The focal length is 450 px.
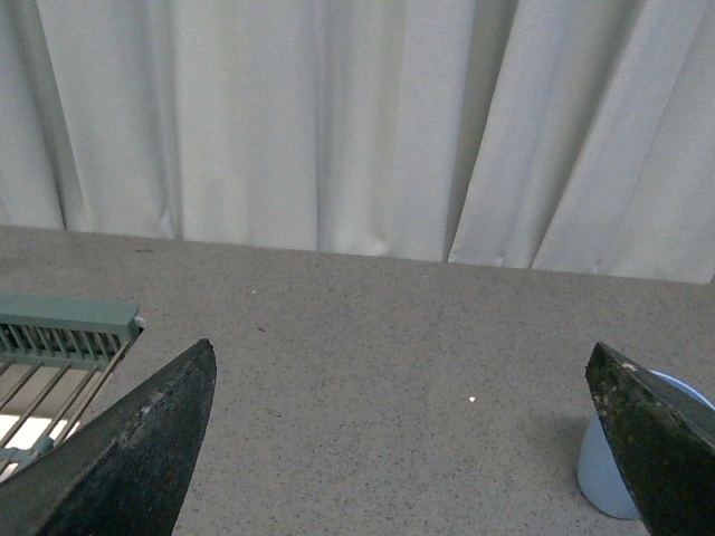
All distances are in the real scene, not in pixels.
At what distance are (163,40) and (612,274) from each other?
2.255 feet

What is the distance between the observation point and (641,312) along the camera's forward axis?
0.59m

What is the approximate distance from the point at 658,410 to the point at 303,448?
13.83 inches

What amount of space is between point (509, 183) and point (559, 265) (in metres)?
0.16

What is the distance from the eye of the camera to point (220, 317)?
52.6 centimetres

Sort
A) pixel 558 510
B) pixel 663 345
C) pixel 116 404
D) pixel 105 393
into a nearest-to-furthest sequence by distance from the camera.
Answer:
pixel 116 404, pixel 558 510, pixel 105 393, pixel 663 345

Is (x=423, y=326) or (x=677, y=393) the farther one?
(x=423, y=326)

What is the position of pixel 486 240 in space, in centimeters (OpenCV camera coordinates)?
(18.6, -4.9, 63.7)

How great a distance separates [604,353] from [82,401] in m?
0.50

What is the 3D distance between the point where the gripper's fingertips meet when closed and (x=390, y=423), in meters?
0.34

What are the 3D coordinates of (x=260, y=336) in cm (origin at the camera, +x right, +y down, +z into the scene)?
(-10.8, 6.9, 50.4)

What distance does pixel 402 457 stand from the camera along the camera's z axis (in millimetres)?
390

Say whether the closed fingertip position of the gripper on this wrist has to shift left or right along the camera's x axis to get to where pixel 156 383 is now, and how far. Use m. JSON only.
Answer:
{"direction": "left", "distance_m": 0.046}

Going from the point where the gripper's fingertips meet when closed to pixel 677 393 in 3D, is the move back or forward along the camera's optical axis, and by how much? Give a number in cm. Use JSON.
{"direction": "back", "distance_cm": 2.2}

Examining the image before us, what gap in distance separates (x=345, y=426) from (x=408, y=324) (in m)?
0.17

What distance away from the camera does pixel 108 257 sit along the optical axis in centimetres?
61.7

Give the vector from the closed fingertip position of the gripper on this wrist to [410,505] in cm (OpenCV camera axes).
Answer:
(3.3, 16.6, 25.2)

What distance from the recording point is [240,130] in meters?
0.57

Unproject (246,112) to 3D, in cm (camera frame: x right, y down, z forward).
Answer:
(-13.8, -20.4, 55.6)

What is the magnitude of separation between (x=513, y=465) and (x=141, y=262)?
20.56 inches

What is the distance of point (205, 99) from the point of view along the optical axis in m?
0.55

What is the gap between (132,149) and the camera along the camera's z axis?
1.958 ft

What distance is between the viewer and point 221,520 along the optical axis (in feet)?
1.09

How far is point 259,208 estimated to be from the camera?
24.86 inches

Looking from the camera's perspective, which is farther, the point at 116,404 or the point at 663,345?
the point at 663,345

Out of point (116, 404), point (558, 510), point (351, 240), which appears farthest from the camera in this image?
point (351, 240)
